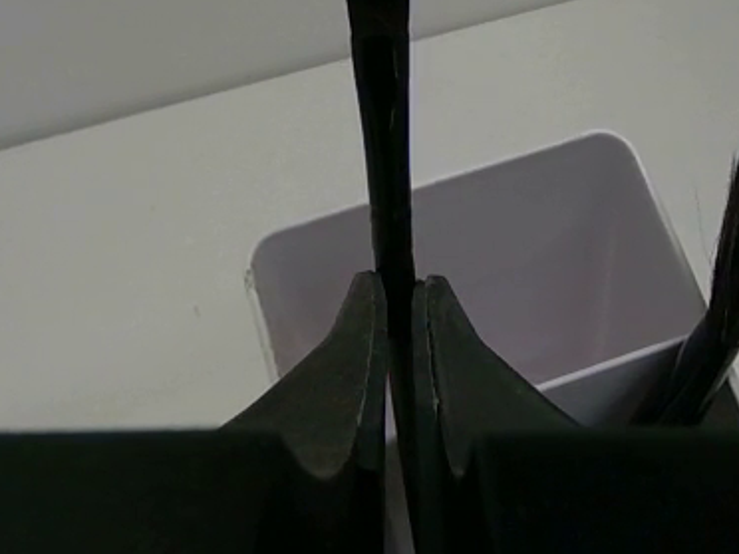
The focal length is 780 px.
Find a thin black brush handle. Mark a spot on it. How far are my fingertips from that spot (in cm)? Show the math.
Where the fingertips would meet: at (403, 296), depth ≈ 14.9 cm
Thin black brush handle: at (678, 400), depth ≈ 16.8 cm
Forward = object depth - fingertip depth = 16.8 - 14.9 = 1.9 cm
Right of the fingertips ≈ 5.9 cm
Down from the fingertips ≈ 2.5 cm
Total distance = sqrt(forward^2 + right^2 + down^2) = sqrt(1.9^2 + 5.9^2 + 2.5^2) = 6.7 cm
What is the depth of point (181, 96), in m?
0.429
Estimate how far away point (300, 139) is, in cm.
39.6
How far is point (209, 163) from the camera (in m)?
0.392
